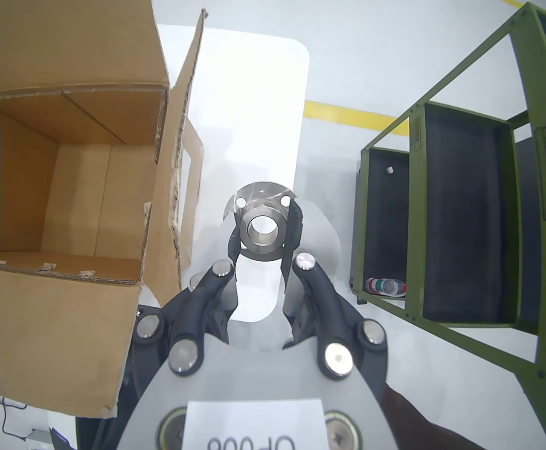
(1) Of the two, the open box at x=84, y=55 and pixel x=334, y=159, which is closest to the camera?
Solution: That's the open box at x=84, y=55.
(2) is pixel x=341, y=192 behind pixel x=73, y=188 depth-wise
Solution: yes
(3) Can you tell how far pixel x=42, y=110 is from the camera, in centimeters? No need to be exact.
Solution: The depth is 28 centimeters.
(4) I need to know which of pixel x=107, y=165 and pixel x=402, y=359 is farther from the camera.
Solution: The farther one is pixel x=402, y=359.
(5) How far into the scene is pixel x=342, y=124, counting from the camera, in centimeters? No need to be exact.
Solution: About 108 centimeters from the camera.
